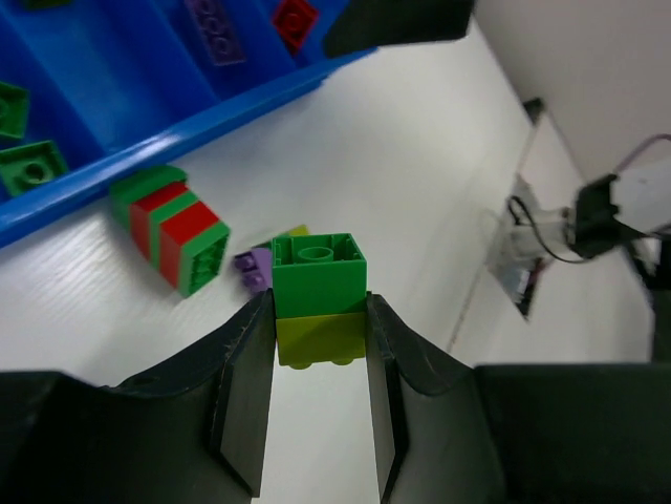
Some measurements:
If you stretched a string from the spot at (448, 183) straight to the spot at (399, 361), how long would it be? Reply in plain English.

Looks like 489 millimeters.

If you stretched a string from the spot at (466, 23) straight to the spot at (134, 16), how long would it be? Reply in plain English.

Looks like 221 millimeters.

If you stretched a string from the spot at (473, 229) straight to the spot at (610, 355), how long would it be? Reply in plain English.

Looks like 477 millimeters.

